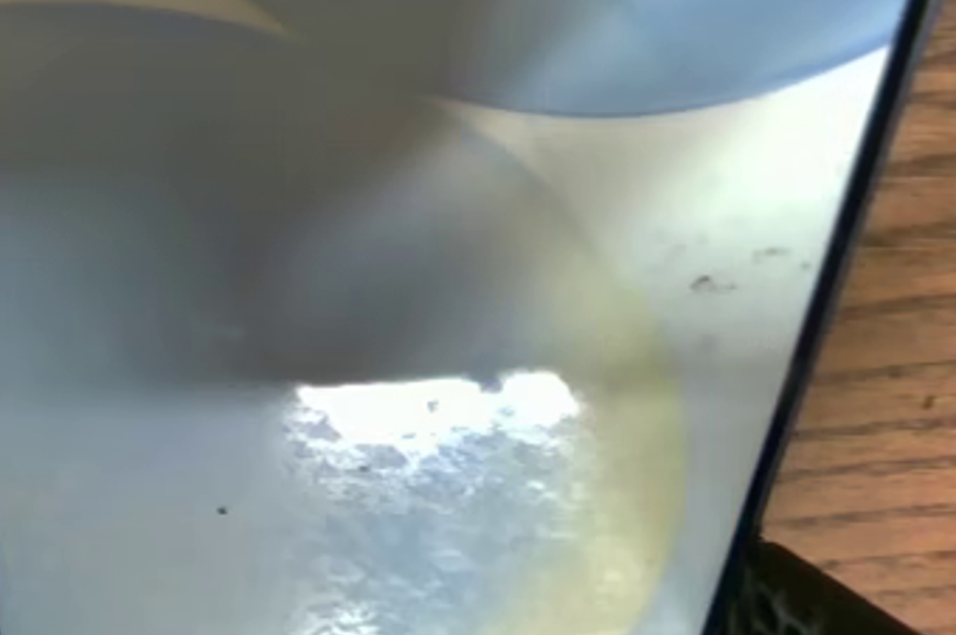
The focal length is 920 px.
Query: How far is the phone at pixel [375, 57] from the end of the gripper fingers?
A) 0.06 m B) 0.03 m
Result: A) 0.06 m
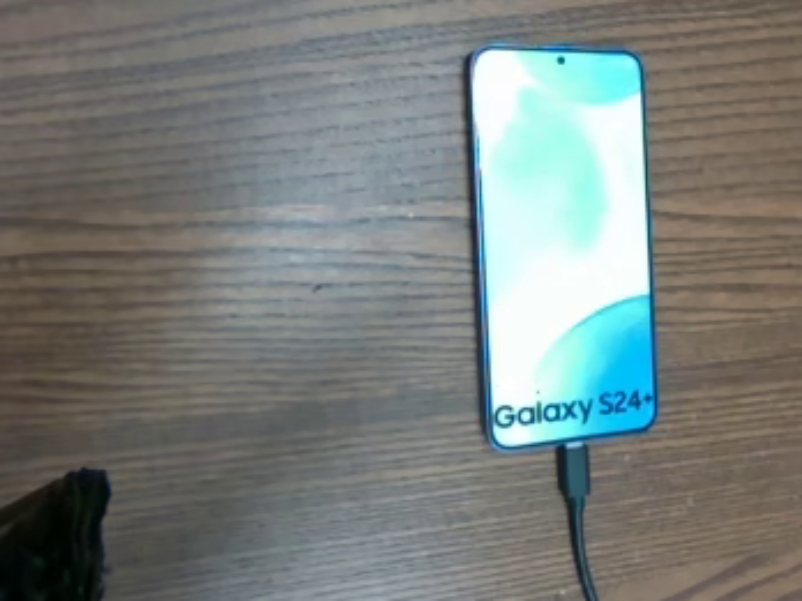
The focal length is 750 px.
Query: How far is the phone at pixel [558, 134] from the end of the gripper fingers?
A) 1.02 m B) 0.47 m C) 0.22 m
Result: C) 0.22 m
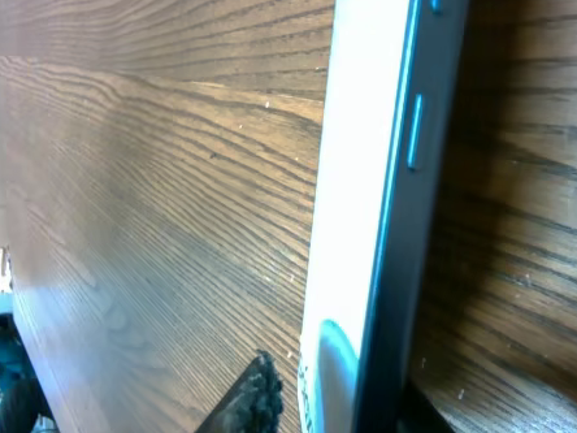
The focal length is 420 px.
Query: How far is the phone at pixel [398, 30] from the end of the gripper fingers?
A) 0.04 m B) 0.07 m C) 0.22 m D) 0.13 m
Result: B) 0.07 m
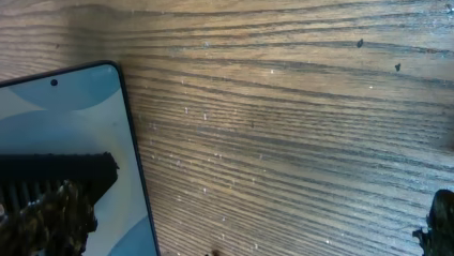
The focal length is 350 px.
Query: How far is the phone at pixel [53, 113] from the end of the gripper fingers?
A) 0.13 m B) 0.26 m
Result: A) 0.13 m
